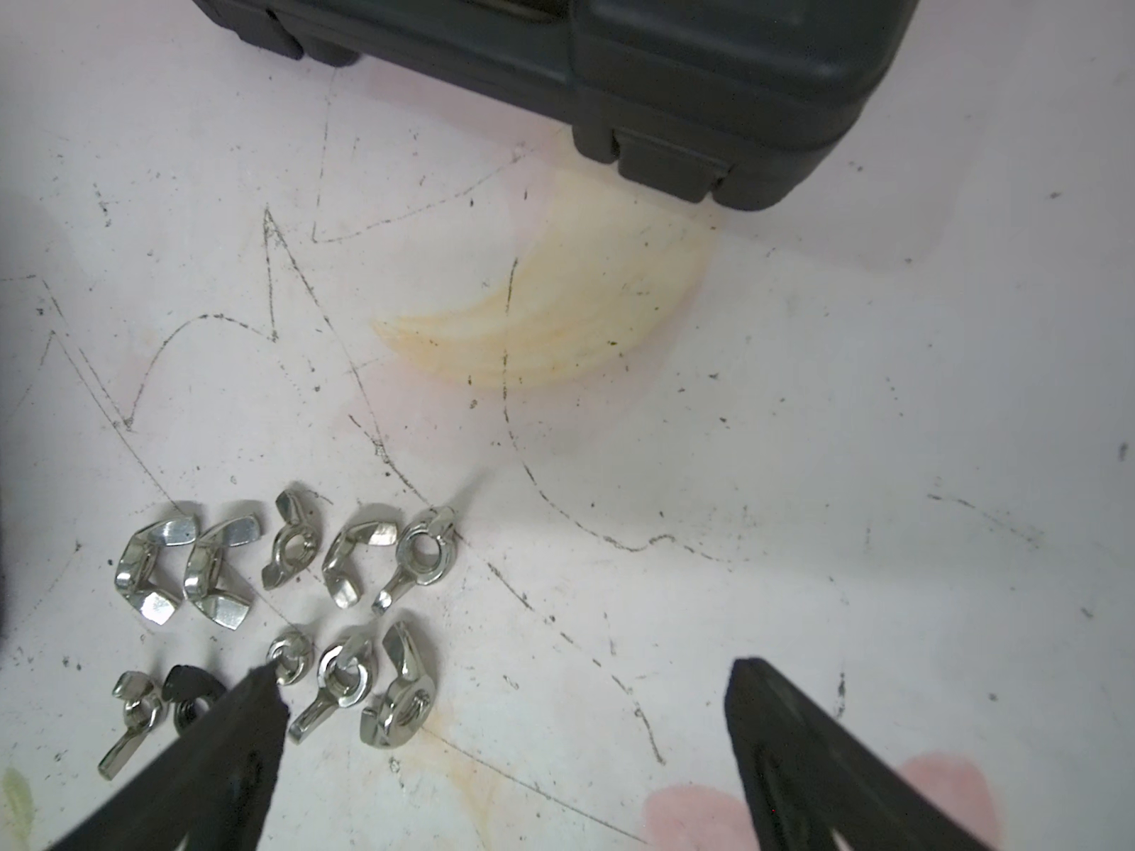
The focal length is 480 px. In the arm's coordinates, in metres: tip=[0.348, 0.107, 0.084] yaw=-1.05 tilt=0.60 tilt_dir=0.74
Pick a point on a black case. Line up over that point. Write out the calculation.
Black case: at (716, 93)
Spot straight below the gripper: (535, 601)
Offset right in the image: about 0.047 m
Offset up in the image: about 0.122 m
Image right, in the arm's axes = (cos(yaw), sin(yaw)) = (cos(-1.05), sin(-1.05)) = (0.498, -0.867)
Image up, in the arm's axes = (-sin(yaw), cos(yaw)) = (0.867, 0.498)
Move = offset right * image right + offset up * image up = 0.047 * (0.498, -0.867) + 0.122 * (0.867, 0.498) = (0.129, 0.020) m
New position = tip + move = (0.348, 0.107) + (0.129, 0.020) = (0.477, 0.127) m
Length of the move = sqrt(0.129^2 + 0.020^2) = 0.131 m
Lined up before the move (within 0.02 m)? 0.131 >= 0.02, so no
